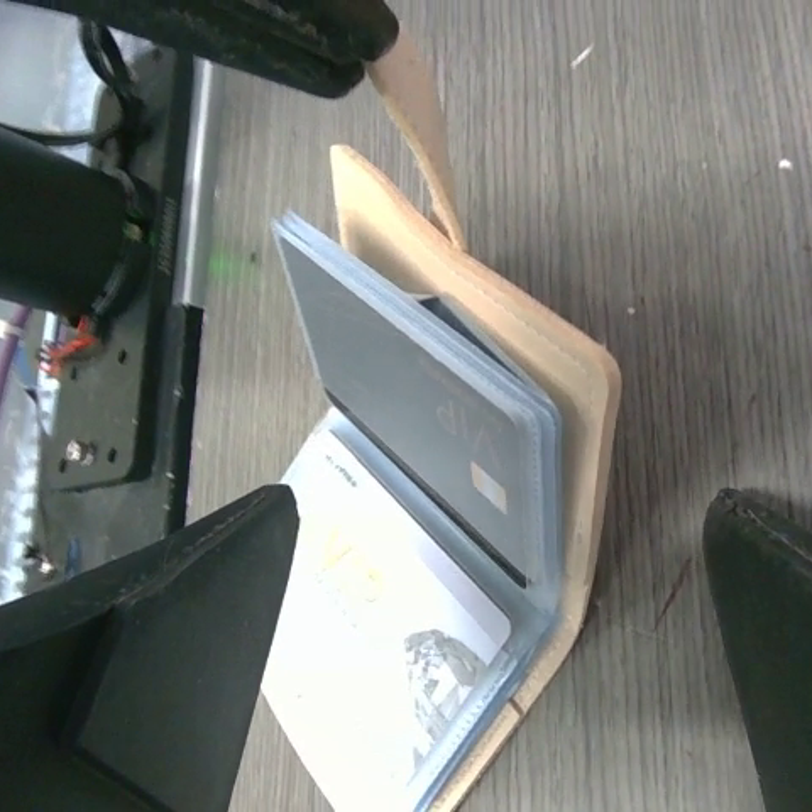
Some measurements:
Taken left-right from the claw, the white card @ (x=378, y=643) is located 3 centimetres left.
Distance from the fingertips to the holder @ (x=589, y=422): 4 centimetres.
